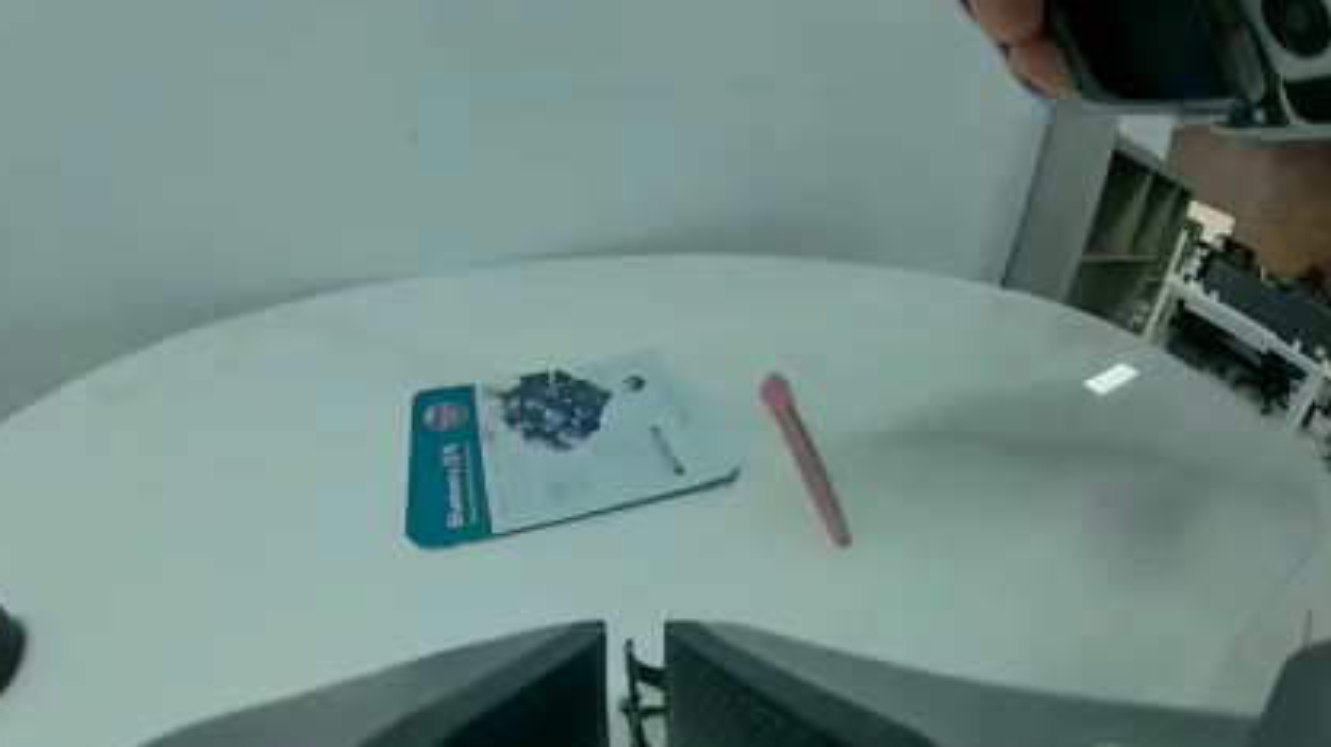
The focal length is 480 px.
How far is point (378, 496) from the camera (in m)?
0.204
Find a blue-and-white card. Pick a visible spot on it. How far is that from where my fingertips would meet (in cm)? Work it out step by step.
Where the fingertips would meet: at (658, 605), depth ≈ 11.0 cm
Blue-and-white card: at (553, 445), depth ≈ 23.3 cm
Ahead = object depth - fingertip depth = 23.3 - 11.0 = 12.3 cm
Right of the fingertips ≈ -4.3 cm
Down from the fingertips ≈ -2.3 cm
Distance = sqrt(ahead^2 + right^2 + down^2) = sqrt(12.3^2 + (-4.3)^2 + (-2.3)^2) = 13.2 cm
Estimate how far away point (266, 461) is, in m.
0.218
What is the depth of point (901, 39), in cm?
48.0
